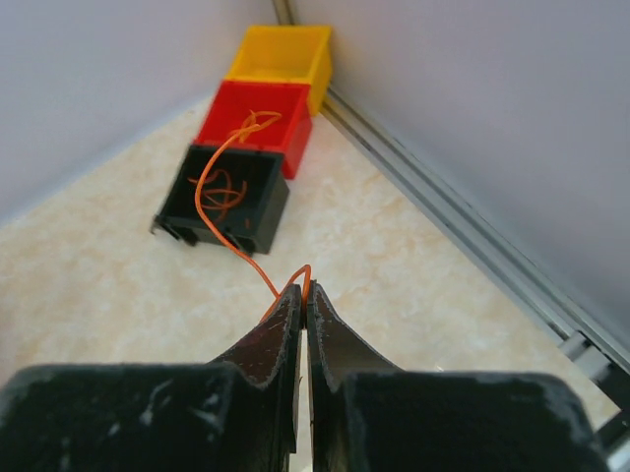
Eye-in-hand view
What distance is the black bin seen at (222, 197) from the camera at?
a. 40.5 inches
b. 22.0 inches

b. 22.0 inches

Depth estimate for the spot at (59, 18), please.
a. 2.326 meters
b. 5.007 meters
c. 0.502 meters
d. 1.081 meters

c. 0.502 meters

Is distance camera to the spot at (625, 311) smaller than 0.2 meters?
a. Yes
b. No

b. No

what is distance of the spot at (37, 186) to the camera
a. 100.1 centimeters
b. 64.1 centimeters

b. 64.1 centimeters

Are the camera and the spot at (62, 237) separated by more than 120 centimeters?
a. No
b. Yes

a. No

